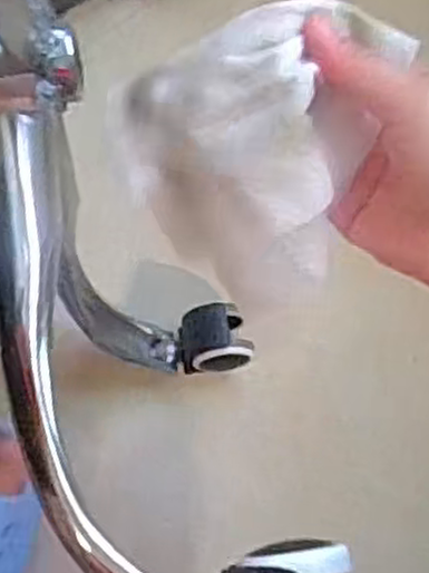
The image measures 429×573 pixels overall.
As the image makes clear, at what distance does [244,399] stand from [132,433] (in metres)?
0.09

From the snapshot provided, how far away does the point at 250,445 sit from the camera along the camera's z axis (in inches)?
25.17

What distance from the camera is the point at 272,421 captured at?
0.63m

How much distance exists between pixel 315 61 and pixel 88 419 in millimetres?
413

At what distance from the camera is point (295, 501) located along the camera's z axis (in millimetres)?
620

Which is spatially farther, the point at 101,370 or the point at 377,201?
the point at 101,370

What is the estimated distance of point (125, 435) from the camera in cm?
64.4

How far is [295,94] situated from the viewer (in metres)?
0.29

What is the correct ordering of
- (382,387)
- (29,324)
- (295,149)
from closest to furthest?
(295,149) → (29,324) → (382,387)

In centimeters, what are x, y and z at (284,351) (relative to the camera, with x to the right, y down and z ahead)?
(5.4, 5.0, 63.1)

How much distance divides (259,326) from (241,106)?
35.3 centimetres

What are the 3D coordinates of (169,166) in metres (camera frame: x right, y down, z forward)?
(-0.018, -0.049, 0.329)

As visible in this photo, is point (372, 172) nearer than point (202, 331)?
Yes

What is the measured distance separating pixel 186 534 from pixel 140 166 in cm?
38.2

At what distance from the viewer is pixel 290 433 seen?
62.8cm

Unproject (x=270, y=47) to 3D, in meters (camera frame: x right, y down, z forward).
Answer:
(0.021, -0.088, 0.296)

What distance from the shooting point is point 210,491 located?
2.100 ft

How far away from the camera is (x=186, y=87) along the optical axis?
31.5 cm

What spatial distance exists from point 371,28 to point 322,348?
344mm

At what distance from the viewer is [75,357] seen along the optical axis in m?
0.64

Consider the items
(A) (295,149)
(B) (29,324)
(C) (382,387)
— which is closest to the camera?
(A) (295,149)

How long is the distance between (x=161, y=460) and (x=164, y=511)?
38 millimetres

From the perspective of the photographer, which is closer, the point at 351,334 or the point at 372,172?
the point at 372,172
